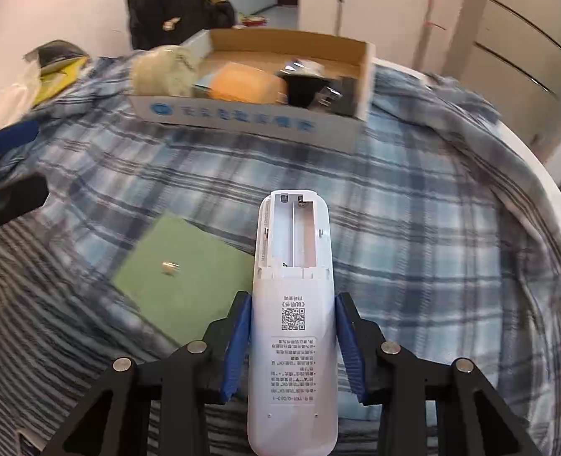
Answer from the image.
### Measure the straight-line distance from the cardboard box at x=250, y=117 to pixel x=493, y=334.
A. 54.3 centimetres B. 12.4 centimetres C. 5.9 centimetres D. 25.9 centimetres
D. 25.9 centimetres

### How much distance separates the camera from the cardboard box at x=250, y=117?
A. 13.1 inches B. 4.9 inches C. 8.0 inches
C. 8.0 inches

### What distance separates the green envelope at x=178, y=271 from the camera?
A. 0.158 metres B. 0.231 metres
A. 0.158 metres

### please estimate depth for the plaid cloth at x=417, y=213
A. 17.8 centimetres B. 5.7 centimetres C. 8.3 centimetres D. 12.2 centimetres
A. 17.8 centimetres

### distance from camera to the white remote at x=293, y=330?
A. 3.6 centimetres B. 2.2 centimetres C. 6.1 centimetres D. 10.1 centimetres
D. 10.1 centimetres

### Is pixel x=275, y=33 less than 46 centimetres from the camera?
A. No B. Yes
B. Yes

